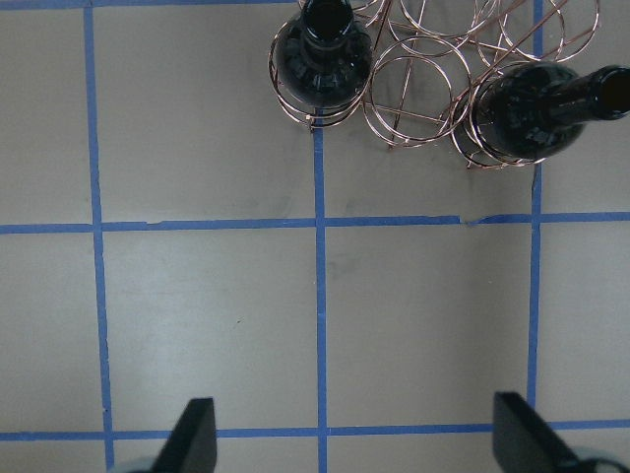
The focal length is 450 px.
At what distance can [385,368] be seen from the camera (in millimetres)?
512

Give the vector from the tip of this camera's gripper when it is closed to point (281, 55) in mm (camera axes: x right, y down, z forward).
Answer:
(-39, -188, 168)

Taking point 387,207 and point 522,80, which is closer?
point 522,80

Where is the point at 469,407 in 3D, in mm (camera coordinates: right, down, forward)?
(168, 198, 516)

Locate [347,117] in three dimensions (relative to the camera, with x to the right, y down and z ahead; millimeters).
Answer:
(29, -124, 487)

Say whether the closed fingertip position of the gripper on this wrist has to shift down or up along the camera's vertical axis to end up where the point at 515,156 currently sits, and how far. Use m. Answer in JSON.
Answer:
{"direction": "up", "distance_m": 0.119}

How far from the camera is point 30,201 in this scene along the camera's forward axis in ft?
1.62

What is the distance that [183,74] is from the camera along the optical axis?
0.48 meters

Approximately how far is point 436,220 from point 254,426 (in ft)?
1.01

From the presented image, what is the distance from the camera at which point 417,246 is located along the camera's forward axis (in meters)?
0.50

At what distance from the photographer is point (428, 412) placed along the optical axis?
0.52 m

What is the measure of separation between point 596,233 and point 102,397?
1.905ft

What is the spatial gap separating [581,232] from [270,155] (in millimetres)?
351

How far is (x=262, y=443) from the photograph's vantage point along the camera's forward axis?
51.9 cm

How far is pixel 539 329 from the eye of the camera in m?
0.51

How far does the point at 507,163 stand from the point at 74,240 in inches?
17.63

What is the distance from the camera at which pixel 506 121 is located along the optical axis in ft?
1.09

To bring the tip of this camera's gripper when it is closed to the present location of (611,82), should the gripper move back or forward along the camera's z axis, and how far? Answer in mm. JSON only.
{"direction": "forward", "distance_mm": 80}

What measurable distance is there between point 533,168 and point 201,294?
1.272 ft

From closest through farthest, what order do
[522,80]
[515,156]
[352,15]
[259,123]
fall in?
1. [352,15]
2. [522,80]
3. [515,156]
4. [259,123]

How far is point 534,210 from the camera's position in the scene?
1.632 feet

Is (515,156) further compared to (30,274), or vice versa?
(30,274)

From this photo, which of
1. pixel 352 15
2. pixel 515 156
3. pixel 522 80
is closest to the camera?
pixel 352 15

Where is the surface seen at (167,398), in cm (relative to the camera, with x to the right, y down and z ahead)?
(-17.3, 18.6, 51.4)

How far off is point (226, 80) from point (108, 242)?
0.717ft

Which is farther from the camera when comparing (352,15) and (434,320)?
(434,320)

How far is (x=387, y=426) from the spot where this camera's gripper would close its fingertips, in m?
0.40
